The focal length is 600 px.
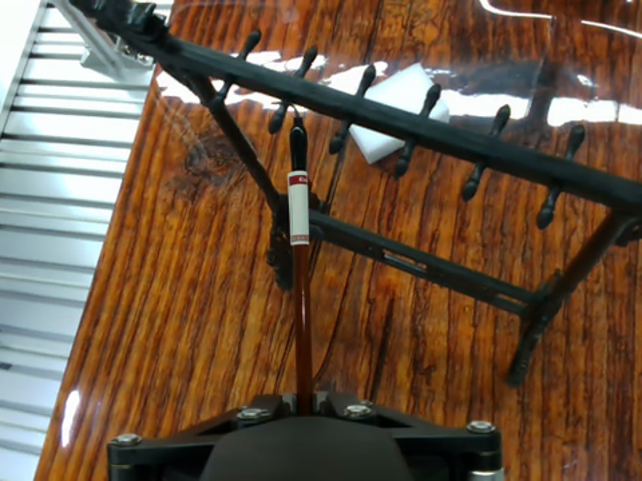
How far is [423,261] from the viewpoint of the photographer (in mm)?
503

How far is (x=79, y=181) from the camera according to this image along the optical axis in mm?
730

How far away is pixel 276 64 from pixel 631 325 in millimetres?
484

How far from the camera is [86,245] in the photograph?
2.298ft

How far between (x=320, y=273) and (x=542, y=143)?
0.274 m

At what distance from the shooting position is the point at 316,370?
24.13 inches

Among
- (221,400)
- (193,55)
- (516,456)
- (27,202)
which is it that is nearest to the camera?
(193,55)

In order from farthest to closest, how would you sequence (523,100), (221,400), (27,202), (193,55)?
(27,202) → (523,100) → (221,400) → (193,55)

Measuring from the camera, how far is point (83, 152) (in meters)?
0.744

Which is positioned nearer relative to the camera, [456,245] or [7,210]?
[456,245]

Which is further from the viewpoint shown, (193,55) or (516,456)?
(516,456)

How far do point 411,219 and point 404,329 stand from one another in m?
0.119

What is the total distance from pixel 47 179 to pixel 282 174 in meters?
0.296

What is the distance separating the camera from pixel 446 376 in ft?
1.938

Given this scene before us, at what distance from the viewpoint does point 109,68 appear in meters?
0.769

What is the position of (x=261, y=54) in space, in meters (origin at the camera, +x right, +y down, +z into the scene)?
(-0.073, -0.230, 0.748)

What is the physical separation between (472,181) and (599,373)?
1.221 ft

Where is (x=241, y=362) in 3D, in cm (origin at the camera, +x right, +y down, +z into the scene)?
(-8.3, 12.8, 62.7)

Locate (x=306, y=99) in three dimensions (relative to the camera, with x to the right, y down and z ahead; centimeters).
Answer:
(-0.7, -7.3, 31.3)

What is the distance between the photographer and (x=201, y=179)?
0.705 m

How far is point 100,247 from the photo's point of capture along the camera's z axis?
69.6 cm

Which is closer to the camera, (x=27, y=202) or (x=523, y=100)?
(x=523, y=100)

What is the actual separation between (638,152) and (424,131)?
437 mm
